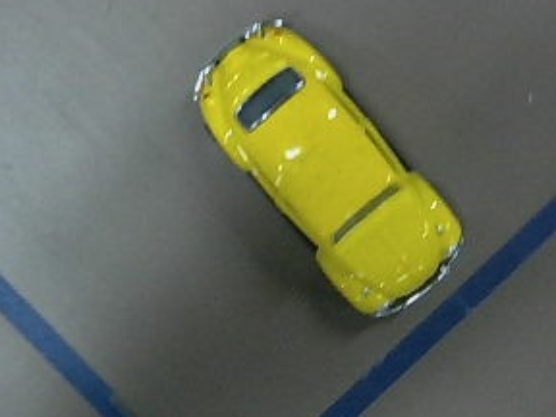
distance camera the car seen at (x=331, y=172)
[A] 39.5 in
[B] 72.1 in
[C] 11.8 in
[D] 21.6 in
[C]
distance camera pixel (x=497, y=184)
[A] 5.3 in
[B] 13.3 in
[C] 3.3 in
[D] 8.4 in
[B]
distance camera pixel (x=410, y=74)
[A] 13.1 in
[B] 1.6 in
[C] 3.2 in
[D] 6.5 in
[A]
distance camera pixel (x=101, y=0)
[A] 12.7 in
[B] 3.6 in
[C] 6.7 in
[A]
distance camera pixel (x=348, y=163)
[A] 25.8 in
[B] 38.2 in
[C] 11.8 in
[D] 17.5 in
[C]
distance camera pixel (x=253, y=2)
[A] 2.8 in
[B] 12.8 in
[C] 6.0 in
[B]
